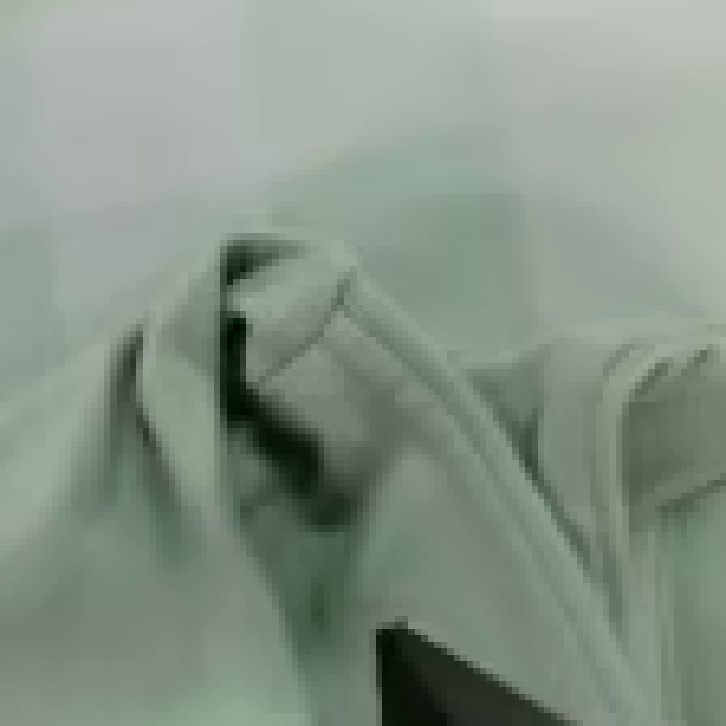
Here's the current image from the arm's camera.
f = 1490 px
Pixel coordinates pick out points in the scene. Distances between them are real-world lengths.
Question: How far is it from the point at [489, 281] over to the point at [722, 119]? Reply in plain English.
Answer: About 1.8in.

Question: Work out how far the point at [171, 132] is from the camera's viewpoint. Reply in plain English.
Answer: 10.9in.

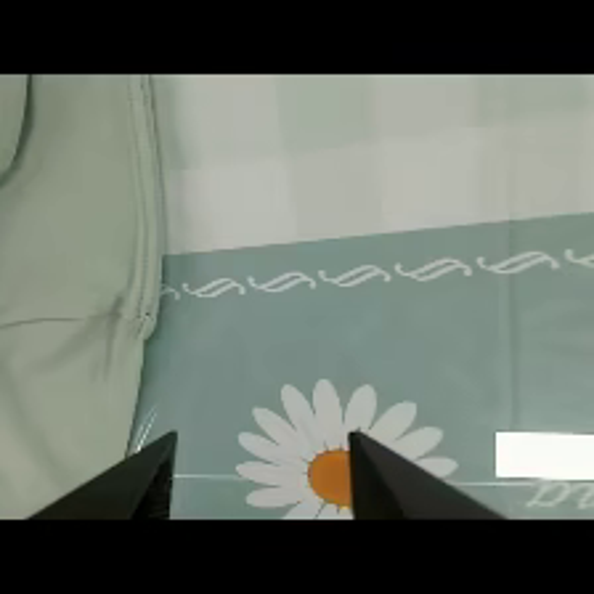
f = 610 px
Question: How far is it from the point at [88, 338] over to the point at [43, 399]? Reply in plain English.
Answer: About 2.3in.

Question: Work out how far the point at [558, 483] is from the camera's viewpoint. Reply in plain English.
Answer: 12.9in.

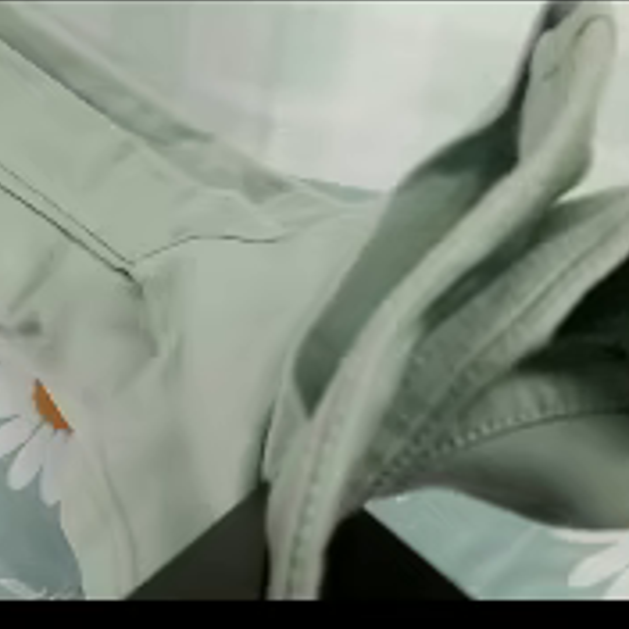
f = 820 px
Question: How far is it from the point at [359, 577] over to the point at [387, 76]? Reply in plain English.
Answer: About 12.5in.

Question: Work out how far the point at [37, 559] is from the camera's viewpoint. Reply in plain English.
Answer: 17.5in.

